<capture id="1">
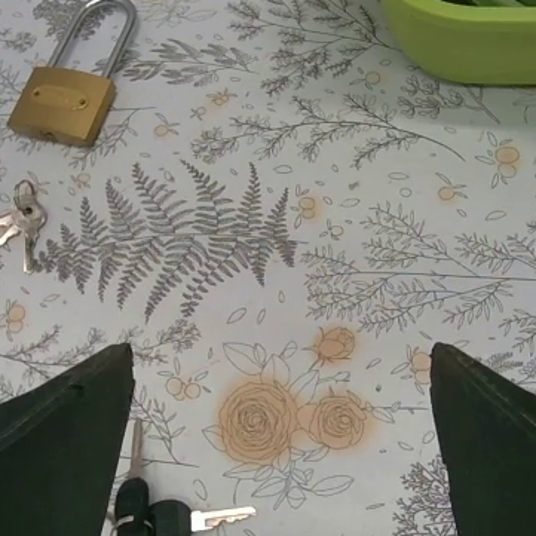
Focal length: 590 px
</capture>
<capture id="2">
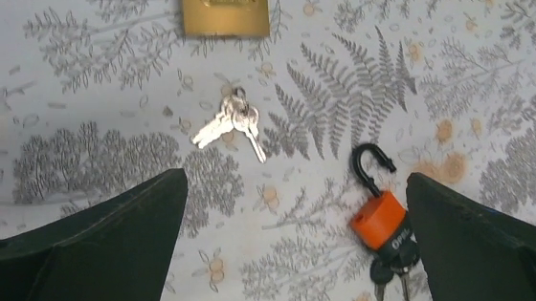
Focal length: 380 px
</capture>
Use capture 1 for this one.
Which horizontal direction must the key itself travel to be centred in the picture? right
